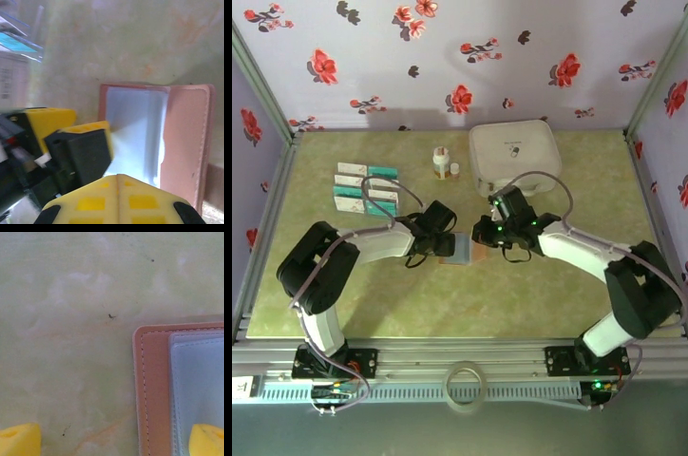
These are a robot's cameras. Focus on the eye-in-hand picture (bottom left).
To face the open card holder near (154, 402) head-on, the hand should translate 1.7 centimeters to the right and 0.4 centimeters up.
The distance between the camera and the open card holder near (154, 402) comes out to 9.9 centimeters.
